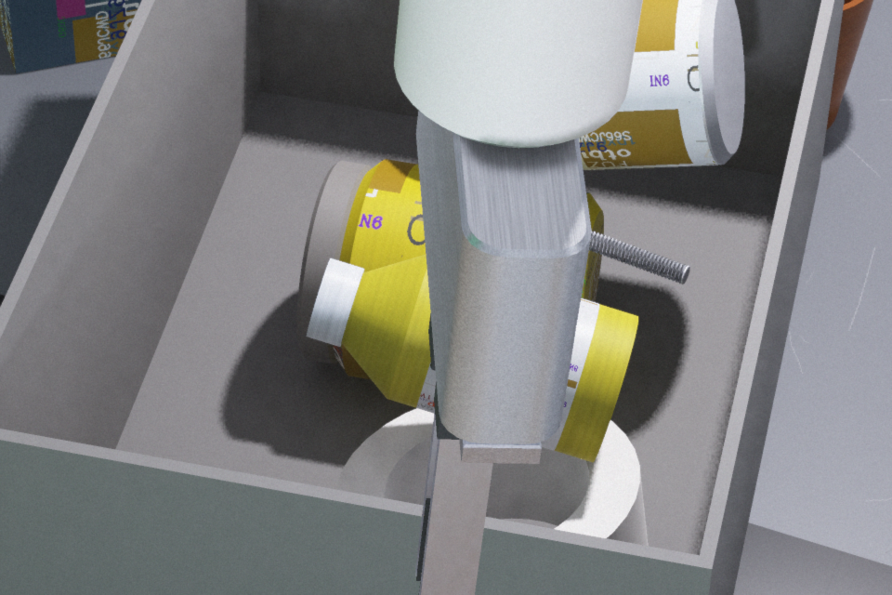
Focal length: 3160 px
Need depth of the bolt at 638,257 from the camera. Reply in plain English.
The photo places the bolt at 638,257 at a depth of 4.0 ft.
Guess how far the point at 304,308 is from the lens. Reply in plain English.
The depth at the point at 304,308 is 4.1 ft.
From the camera, how far is the point at 395,344? Reply in plain English.
Seen from the camera, the point at 395,344 lies at a depth of 3.7 ft.
depth from camera for the point at 366,402
Reply in plain English.
The distance from the camera to the point at 366,402 comes out to 4.3 ft.
How far away from the viewer does the point at 90,25 sit? Reply in plain English.
The point at 90,25 sits 4.7 ft from the camera.
Tell me the distance between the point at 304,308 and the bolt at 638,257. Reply in plain English.
Measured in 3D, the distance from the point at 304,308 to the bolt at 638,257 is 0.4 ft.
What's the range from the camera to the point at 640,368? Reply in plain English.
The range from the camera to the point at 640,368 is 4.3 ft.
